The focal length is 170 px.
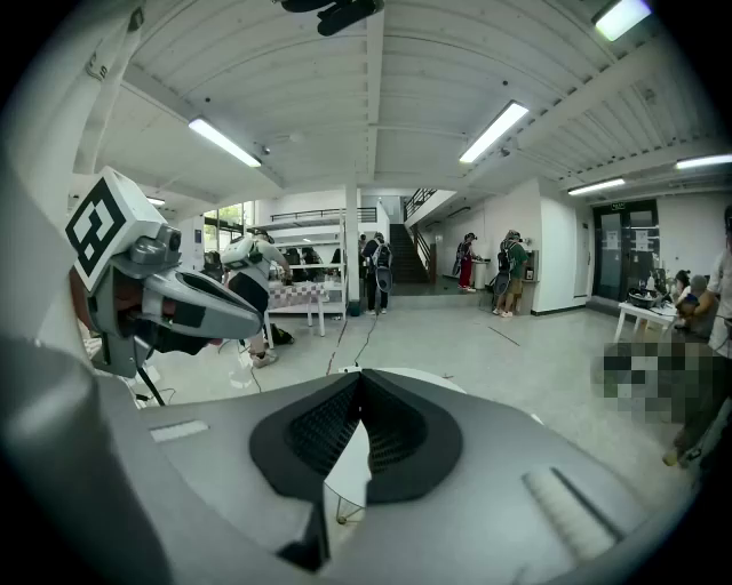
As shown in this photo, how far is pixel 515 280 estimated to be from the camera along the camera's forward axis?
8.640ft

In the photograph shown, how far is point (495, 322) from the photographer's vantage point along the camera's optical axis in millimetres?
2504

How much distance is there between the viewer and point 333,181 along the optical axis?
323.6 cm

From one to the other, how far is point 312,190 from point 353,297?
2462 mm

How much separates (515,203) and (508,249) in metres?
1.439

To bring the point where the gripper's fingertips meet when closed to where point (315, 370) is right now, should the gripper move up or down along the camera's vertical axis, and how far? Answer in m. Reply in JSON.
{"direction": "down", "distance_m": 0.805}

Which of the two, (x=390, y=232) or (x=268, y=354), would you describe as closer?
(x=268, y=354)

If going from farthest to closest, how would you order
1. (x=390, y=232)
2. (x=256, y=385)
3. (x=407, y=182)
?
(x=390, y=232), (x=407, y=182), (x=256, y=385)

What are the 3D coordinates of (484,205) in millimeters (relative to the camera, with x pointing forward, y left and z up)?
(3853, -3238, 2248)

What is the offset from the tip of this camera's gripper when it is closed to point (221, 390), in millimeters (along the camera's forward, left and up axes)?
(1140, 1378, -938)

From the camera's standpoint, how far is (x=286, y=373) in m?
1.600

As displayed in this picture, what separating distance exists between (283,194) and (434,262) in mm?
4473

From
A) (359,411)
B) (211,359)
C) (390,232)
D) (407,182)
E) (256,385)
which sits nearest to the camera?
(359,411)

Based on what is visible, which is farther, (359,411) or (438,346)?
(438,346)

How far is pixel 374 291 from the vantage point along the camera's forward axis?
10.958ft

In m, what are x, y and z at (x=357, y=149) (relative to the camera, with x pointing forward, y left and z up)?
(2.329, 0.109, 2.230)

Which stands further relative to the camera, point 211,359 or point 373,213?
point 373,213

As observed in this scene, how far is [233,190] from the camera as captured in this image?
3022 millimetres

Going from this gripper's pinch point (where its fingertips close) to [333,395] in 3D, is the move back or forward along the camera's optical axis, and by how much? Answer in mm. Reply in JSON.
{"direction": "back", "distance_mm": 29}

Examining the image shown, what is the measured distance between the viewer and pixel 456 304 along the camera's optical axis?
139.68 inches

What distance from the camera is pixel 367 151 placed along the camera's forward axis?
2342 mm

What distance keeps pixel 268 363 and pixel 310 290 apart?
1.060 metres

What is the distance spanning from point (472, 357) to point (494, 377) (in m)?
0.397

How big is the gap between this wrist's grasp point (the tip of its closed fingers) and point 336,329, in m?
2.728

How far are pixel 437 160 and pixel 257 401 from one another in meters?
3.630

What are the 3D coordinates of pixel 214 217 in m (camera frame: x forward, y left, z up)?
(3.655, 4.090, 1.933)

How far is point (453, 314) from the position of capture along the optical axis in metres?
3.094
